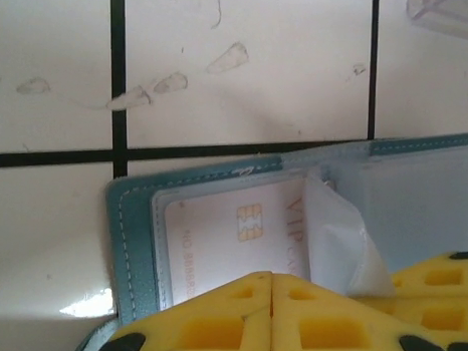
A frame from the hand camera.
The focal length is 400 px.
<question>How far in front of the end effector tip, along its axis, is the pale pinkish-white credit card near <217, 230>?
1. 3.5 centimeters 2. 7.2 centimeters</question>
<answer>1</answer>
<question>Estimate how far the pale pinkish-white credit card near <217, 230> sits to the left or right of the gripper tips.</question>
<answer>left by 1.7 centimeters</answer>
